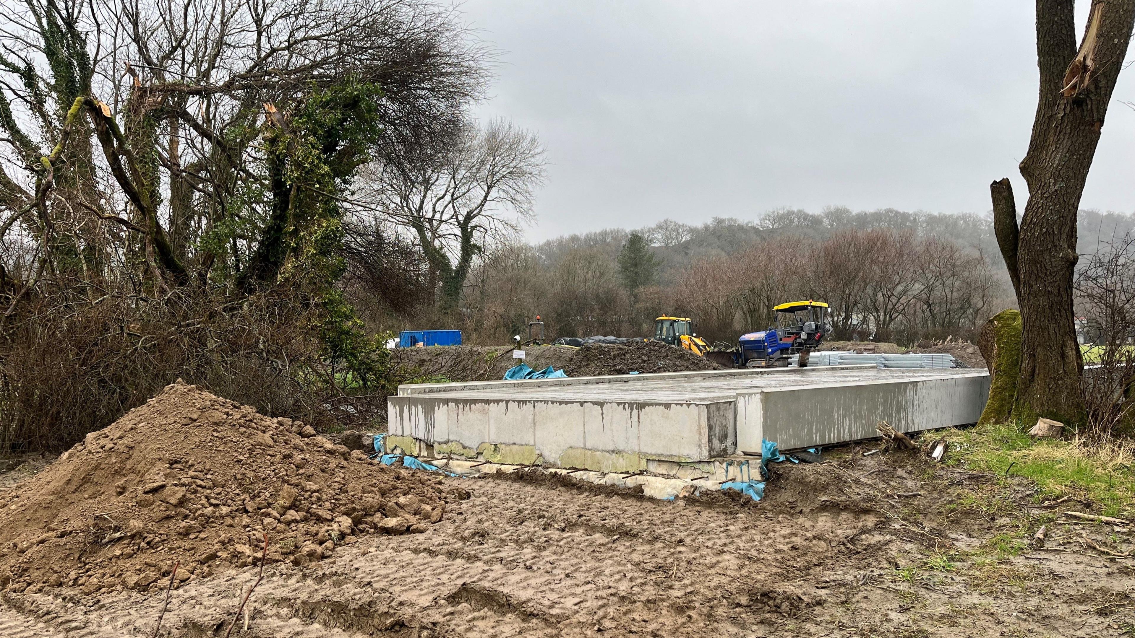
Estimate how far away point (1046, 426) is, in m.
6.54
